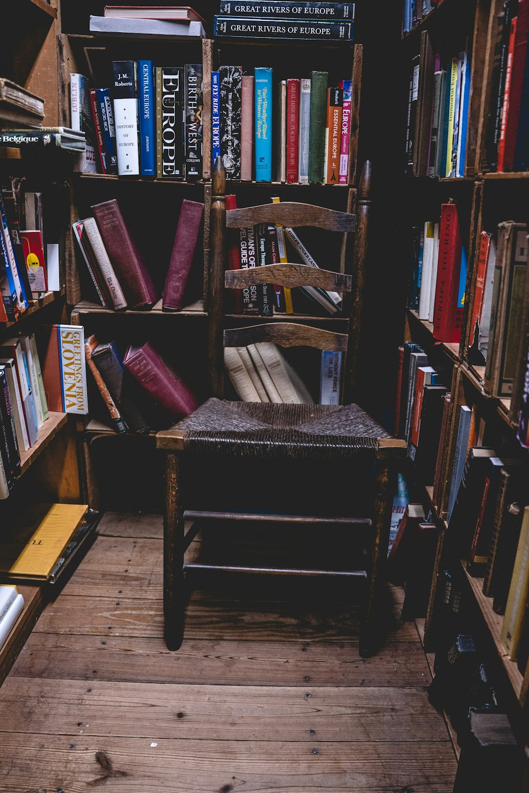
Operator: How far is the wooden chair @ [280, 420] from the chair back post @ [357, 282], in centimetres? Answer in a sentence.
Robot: The chair back post @ [357, 282] lies at a distance from the wooden chair @ [280, 420] of about 32.1 centimetres.
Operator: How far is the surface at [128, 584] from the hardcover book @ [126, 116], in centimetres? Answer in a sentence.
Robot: The hardcover book @ [126, 116] lies at a distance from the surface at [128, 584] of about 95.8 centimetres.
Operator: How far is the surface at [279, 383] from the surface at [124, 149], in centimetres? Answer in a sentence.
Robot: The surface at [124, 149] lies at a distance from the surface at [279, 383] of about 58.5 centimetres.
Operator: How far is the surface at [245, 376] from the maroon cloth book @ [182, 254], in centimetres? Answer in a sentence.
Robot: The maroon cloth book @ [182, 254] lies at a distance from the surface at [245, 376] of about 29.4 centimetres.
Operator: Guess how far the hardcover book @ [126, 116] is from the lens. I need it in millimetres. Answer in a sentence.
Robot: The estimated depth of the hardcover book @ [126, 116] from the camera is 1897 millimetres.
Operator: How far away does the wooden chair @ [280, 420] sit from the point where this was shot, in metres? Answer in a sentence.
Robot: From the lens, the wooden chair @ [280, 420] is about 1.826 metres away.
